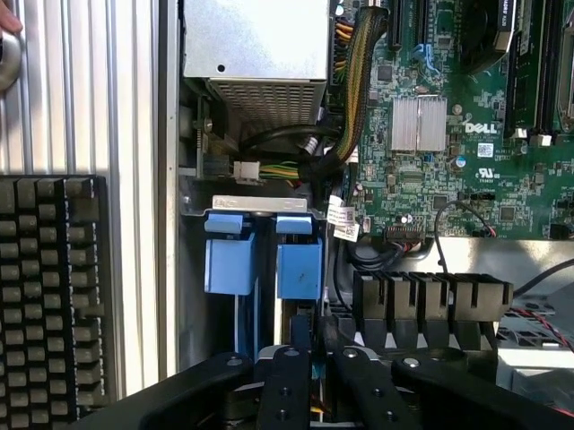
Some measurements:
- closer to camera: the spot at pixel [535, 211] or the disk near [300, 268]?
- It's the disk near [300, 268].
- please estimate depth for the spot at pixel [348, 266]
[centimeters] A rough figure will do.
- 31 centimeters or so.
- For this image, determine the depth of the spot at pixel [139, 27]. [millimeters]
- Roughly 318 millimeters.
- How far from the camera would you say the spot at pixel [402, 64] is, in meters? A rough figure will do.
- Maybe 0.29 meters.
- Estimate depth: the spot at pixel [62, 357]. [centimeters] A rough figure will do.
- That's 31 centimeters.
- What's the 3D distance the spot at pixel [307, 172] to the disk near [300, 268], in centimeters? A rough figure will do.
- ~9 centimeters
